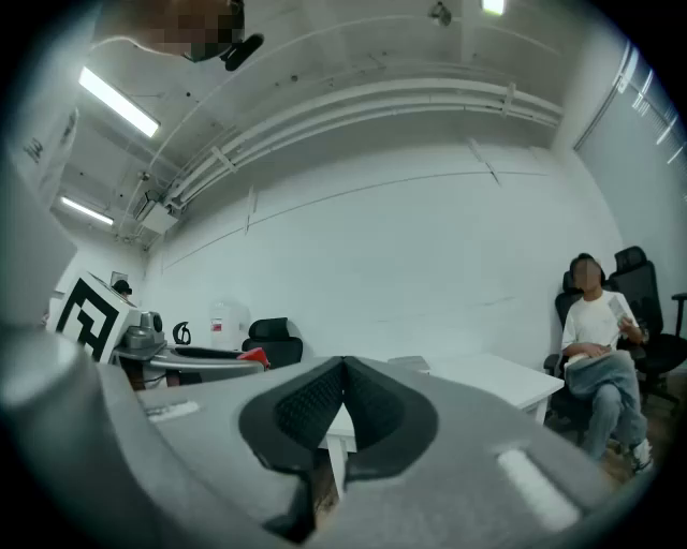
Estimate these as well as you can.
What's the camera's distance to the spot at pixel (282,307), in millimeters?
Around 1189 millimeters.

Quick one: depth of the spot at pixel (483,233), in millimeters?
The depth is 952 millimeters.

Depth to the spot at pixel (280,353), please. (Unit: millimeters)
Maybe 1003 millimeters.

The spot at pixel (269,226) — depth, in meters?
Somewhere near 1.411 meters.

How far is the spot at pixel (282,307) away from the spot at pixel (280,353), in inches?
They're about 13.6 inches apart.

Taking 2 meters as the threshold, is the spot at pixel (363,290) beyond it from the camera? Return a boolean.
false

